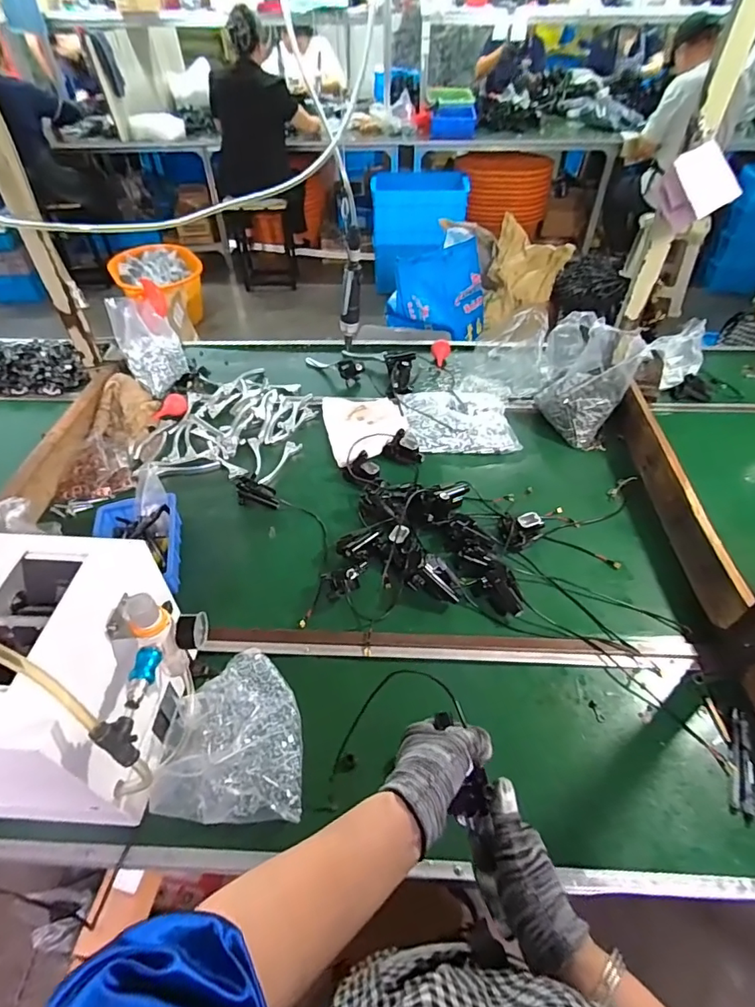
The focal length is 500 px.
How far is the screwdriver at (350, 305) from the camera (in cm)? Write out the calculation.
Opposite edges: (351, 262), (349, 346)
Physical span across the view ≈ 17.9 cm
Span in pixels = √((351 - 349)² + (346 - 262)²) = 84 px
Distance from the camera = focal length · physical span / span in pixels = 500 · 17.9 / 84 = 106.5 cm
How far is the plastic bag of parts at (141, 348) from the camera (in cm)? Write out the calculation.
Opposite edges: (111, 297), (161, 399)
Physical span across the view ≈ 26.8 cm
Span in pixels = √((161 - 111)² + (399 - 297)²) = 114 px
Distance from the camera = focal length · physical span / span in pixels = 500 · 26.8 / 114 = 117.5 cm
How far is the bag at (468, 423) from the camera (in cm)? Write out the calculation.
Opposite edges: (400, 399), (521, 450)
Physical span across the view ≈ 29.2 cm
Span in pixels = √((521 - 400)² + (450 - 399)²) = 131 px
Distance from the camera = focal length · physical span / span in pixels = 500 · 29.2 / 131 = 111.5 cm
